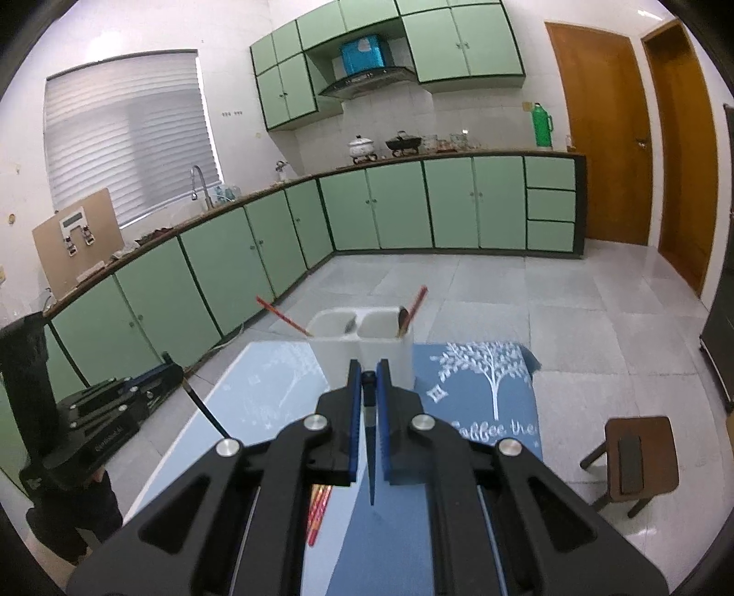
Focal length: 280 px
Query: Please determine how far apart the spot at pixel (x=202, y=333) and the spot at pixel (x=547, y=400) are. I need it in centimeters.
Result: Roughly 175 cm in a straight line.
Query: Could you estimate how far the spot at pixel (x=202, y=333) is from the camera (centimeters)?
Result: About 145 cm.
Query: Check the photo: how much farther is the spot at pixel (x=568, y=209) than the spot at pixel (x=547, y=400) (centimeters)?
Result: Looks like 66 cm.
Query: Need depth of the spot at pixel (x=286, y=307) from the camera. I need it in centimeters.
Result: Roughly 188 cm from the viewpoint.
Query: From the camera, how far is the spot at pixel (x=393, y=507) (centimeters)?
Result: Close to 26 cm.
Query: Guess how far the spot at pixel (x=581, y=390) is from the lens. I need it in centimeters.
Result: About 82 cm.
Query: How far into the scene is the spot at pixel (x=506, y=182), counting from the camera (centimeters)?
Result: Close to 163 cm.
